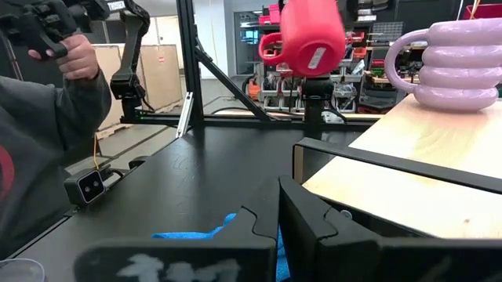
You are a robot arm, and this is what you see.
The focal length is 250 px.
Relative to the lilac mug at pixel (460,71), does the gripper go toward or away from it when sliding slightly right in the camera's view?
Toward.

If the gripper moved right, as seen from its wrist camera, would that carry it toward the lilac mug at pixel (460,71)?
Yes.

